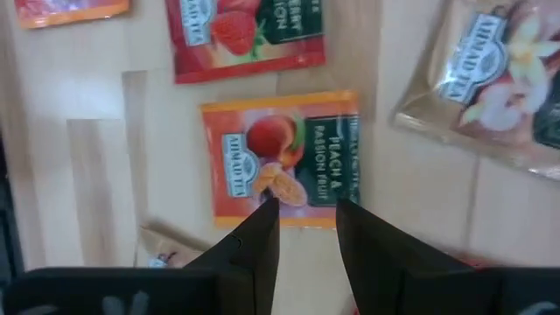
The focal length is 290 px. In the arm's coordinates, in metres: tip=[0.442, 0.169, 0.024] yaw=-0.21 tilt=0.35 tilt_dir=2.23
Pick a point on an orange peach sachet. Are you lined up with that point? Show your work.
Orange peach sachet: at (282, 157)
Where the gripper would land: (318, 190)
Gap right in the image: about -0.018 m
Gap up in the image: about 0.014 m
Image right, in the arm's axes = (cos(yaw), sin(yaw)) = (cos(-0.21), sin(-0.21)) = (0.978, -0.208)
Image up, in the arm's axes = (-sin(yaw), cos(yaw)) = (0.208, 0.978)
Move = gap right * image right + gap up * image up = -0.018 * (0.978, -0.208) + 0.014 * (0.208, 0.978) = (-0.015, 0.017) m
New position = tip + move = (0.442, 0.169) + (-0.015, 0.017) = (0.427, 0.186) m
Length of the move = sqrt((-0.015)^2 + 0.017^2) = 0.023 m
Lined up (within 0.02 m)? 0.023 >= 0.02, so no
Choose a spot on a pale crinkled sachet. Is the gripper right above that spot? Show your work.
Pale crinkled sachet: at (490, 87)
Where the gripper would land: (318, 190)
Gap right in the image: about 0.066 m
Gap up in the image: about 0.046 m
Image right, in the arm's axes = (cos(yaw), sin(yaw)) = (cos(-0.21), sin(-0.21)) = (0.978, -0.208)
Image up, in the arm's axes = (-sin(yaw), cos(yaw)) = (0.208, 0.978)
Move = gap right * image right + gap up * image up = 0.066 * (0.978, -0.208) + 0.046 * (0.208, 0.978) = (0.074, 0.031) m
New position = tip + move = (0.442, 0.169) + (0.074, 0.031) = (0.516, 0.200) m
Length of the move = sqrt(0.074^2 + 0.031^2) = 0.080 m
Lined up (within 0.02 m)? 0.080 >= 0.02, so no
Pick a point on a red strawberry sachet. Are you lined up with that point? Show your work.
Red strawberry sachet: at (248, 37)
Where the gripper would land: (318, 190)
Gap right in the image: about -0.034 m
Gap up in the image: about 0.072 m
Image right, in the arm's axes = (cos(yaw), sin(yaw)) = (cos(-0.21), sin(-0.21)) = (0.978, -0.208)
Image up, in the arm's axes = (-sin(yaw), cos(yaw)) = (0.208, 0.978)
Move = gap right * image right + gap up * image up = -0.034 * (0.978, -0.208) + 0.072 * (0.208, 0.978) = (-0.018, 0.077) m
New position = tip + move = (0.442, 0.169) + (-0.018, 0.077) = (0.424, 0.246) m
Length of the move = sqrt((-0.018)^2 + 0.077^2) = 0.079 m
Lined up (within 0.02 m)? 0.079 >= 0.02, so no
